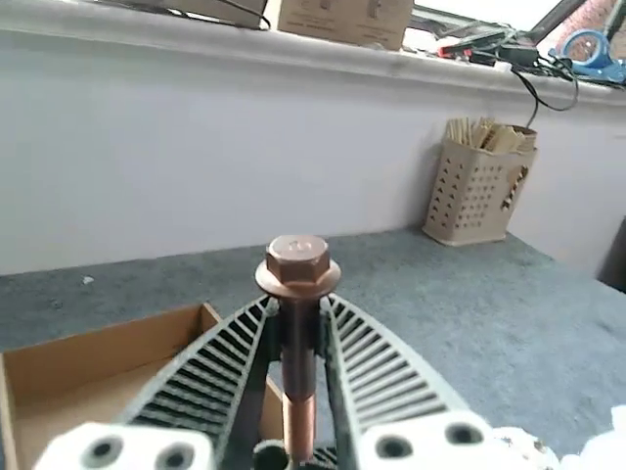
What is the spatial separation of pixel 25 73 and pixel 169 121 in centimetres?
12.8

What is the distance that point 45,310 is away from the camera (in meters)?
0.410

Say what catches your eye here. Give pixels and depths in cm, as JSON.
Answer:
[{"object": "copper hex-head bolt", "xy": [298, 269], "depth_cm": 10.6}]

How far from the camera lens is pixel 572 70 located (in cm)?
76.4

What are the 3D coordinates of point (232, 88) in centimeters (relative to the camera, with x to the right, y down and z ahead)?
(-8.6, -15.6, 47.5)

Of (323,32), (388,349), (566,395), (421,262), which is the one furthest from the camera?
(421,262)

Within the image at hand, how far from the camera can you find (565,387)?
1.401 ft

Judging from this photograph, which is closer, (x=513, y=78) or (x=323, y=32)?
(x=323, y=32)

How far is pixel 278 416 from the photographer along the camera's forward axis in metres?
0.298

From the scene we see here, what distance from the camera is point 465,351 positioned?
17.90 inches

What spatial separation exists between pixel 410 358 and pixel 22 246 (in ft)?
1.537

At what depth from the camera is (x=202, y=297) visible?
1.534ft

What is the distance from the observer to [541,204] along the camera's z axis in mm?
845

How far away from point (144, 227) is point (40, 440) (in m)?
0.251

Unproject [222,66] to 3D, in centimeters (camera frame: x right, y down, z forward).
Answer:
(-9.3, -17.4, 45.9)

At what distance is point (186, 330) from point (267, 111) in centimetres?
26.5

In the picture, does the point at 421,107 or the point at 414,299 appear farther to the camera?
the point at 421,107

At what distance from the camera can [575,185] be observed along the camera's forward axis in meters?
0.875
